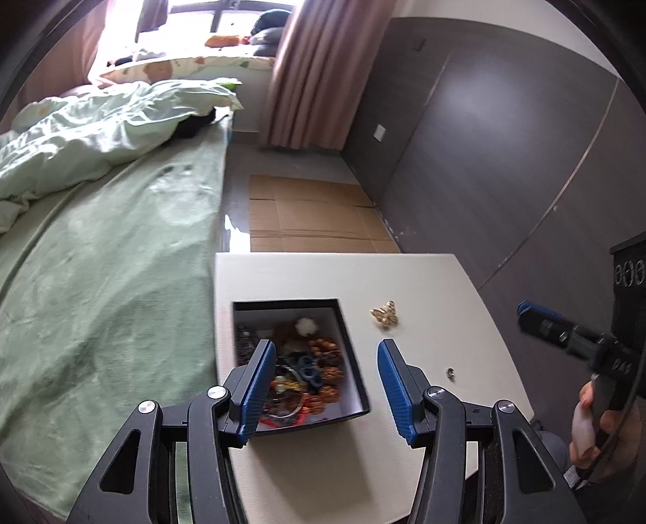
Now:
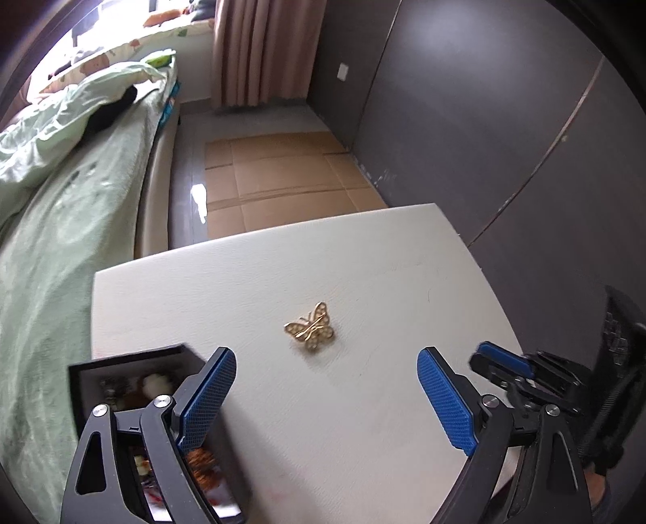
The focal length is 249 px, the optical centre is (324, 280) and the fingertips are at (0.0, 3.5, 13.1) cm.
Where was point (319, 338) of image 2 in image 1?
[389, 322]
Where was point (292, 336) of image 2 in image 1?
[375, 317]
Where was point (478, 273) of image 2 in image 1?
[485, 310]
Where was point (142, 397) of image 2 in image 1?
[292, 334]
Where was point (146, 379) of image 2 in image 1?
[299, 320]
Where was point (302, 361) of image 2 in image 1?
[380, 333]
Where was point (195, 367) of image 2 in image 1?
[332, 319]
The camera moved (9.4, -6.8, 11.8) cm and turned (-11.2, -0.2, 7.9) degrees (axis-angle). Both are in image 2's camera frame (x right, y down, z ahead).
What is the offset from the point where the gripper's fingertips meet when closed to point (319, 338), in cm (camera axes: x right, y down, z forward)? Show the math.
Same point in image 1: (389, 322)
Lens distortion: small
With the camera's turn undone = (389, 322) rotated by (11.2, 0.2, -7.9) degrees = (391, 264)
Disparity in y = 264 - 338 = -74 px
Pixels from centre = 264 - 280 = -16 px
Depth = (focal length * move down - pixels from centre * move ahead) / disparity = (249 * (-6.8) - (-16) * 11.8) / (-74) = (-1693.2 - (-188.8)) / (-74) = -1504.4 / (-74) = 20.3 cm
Right of the camera = (x - centre x) * depth / focal length = (319 - 324) * 20.3 / 249 = -0.4 cm
Down from the camera = (y - centre y) * depth / focal length = (338 - 280) * 20.3 / 249 = 4.7 cm
Offset = (right, down, depth) - fingertips = (-0.4, 4.7, 20.3) - (0.0, 3.5, 13.1) = (-0.4, 1.2, 7.2) cm
If I closed now, would that point be between the fingertips? no
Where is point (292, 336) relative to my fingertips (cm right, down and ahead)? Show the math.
Same point in image 1: (375, 317)
Lens distortion: small
With the camera's turn undone = (375, 317) rotated by (11.2, 0.2, -7.9) degrees = (377, 261)
Disparity in x = 377 - 292 = 85 px
Pixels from centre = 377 - 324 = 53 px
Depth = (focal length * move right - pixels from centre * move ahead) / disparity = (249 * 9.4 - 53 * 11.8) / 85 = (2340.6 - 625.4) / 85 = 1715.2 / 85 = 20.2 cm
Right of the camera = (x - centre x) * depth / focal length = (292 - 324) * 20.2 / 249 = -2.6 cm
Down from the camera = (y - centre y) * depth / focal length = (336 - 280) * 20.2 / 249 = 4.5 cm
Offset = (right, down, depth) - fingertips = (-2.6, 4.5, 20.2) - (0.0, 3.5, 13.1) = (-2.6, 1.0, 7.1) cm
If I closed now, would that point be between the fingertips? no
